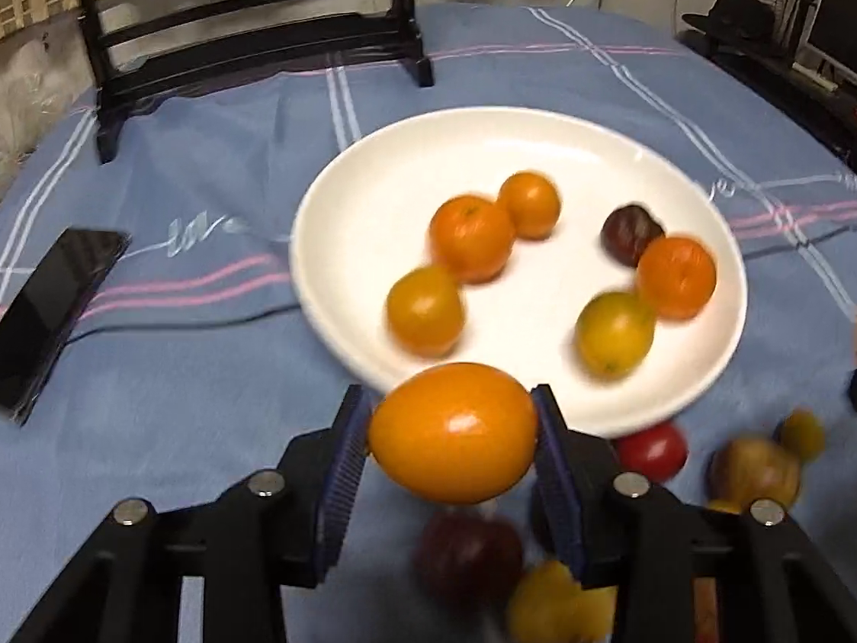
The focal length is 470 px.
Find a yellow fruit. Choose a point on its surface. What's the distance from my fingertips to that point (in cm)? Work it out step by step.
Where the fingertips would meet: pixel (445, 397), depth ≈ 13.1 cm
Yellow fruit: pixel (453, 433), depth ≈ 9.2 cm
Ahead = object depth − fingertip depth = 9.2 − 13.1 = -3.9 cm
Right of the fingertips ≈ 0.2 cm
Down from the fingertips ≈ -0.2 cm
Straight-line distance = √(ahead² + right² + down²) = √((-3.9)² + 0.2² + (-0.2)²) = 3.9 cm
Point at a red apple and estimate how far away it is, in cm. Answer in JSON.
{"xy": [466, 557], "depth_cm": 13.4}
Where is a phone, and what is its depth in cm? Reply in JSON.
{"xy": [50, 292], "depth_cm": 23.1}
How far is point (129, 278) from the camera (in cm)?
25.1
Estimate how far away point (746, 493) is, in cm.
14.7
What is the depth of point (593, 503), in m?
0.074
